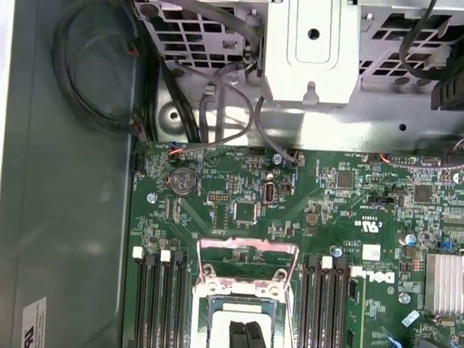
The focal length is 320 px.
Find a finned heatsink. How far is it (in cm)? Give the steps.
Position in the image: (456, 284)
Edge pixels: (454, 314), (457, 255)
Size in the image = √((457 − 454)² + (314 − 255)²) = 59 px
Physical size ≈ 4.1 cm
Distance = focal length × physical size / size in the image = 320 × 4.1 / 59 = 22.2 cm
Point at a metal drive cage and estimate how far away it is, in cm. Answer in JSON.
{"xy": [307, 50], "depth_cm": 16.5}
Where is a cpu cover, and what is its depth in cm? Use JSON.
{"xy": [245, 243], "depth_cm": 24.5}
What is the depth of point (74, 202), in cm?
17.1
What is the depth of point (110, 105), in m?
0.206
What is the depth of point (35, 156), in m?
0.136
